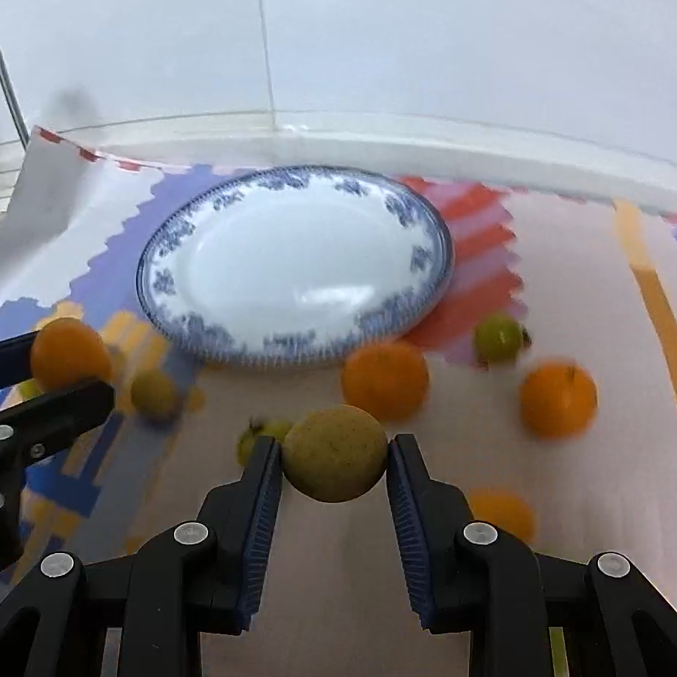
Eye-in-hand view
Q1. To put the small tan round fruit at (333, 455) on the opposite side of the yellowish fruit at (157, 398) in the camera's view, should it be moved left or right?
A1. left

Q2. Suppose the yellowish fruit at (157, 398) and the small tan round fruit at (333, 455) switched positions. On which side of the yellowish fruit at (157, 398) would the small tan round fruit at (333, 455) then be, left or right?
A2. left

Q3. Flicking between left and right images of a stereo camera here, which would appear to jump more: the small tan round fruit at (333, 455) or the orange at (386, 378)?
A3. the small tan round fruit

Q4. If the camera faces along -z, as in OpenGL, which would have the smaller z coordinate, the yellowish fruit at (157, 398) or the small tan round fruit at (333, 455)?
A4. the yellowish fruit

